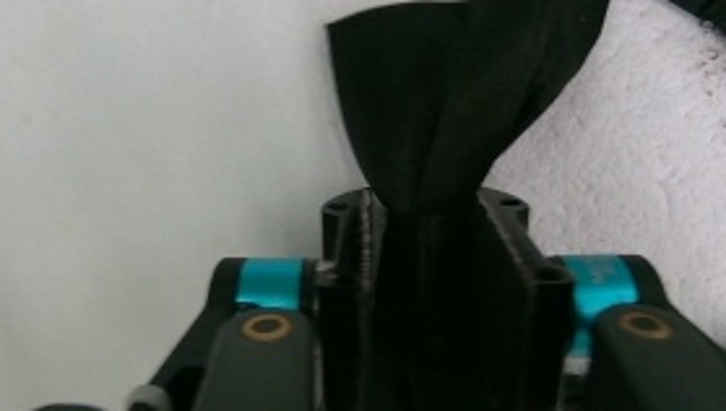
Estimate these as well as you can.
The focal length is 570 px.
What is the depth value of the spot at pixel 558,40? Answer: The depth is 0.087 m.
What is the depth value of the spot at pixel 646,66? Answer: The depth is 0.112 m.
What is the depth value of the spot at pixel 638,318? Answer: The depth is 0.069 m.
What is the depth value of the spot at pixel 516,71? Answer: The depth is 0.085 m.
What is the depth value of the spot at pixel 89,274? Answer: The depth is 0.111 m.
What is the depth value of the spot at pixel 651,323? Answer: The depth is 0.069 m.
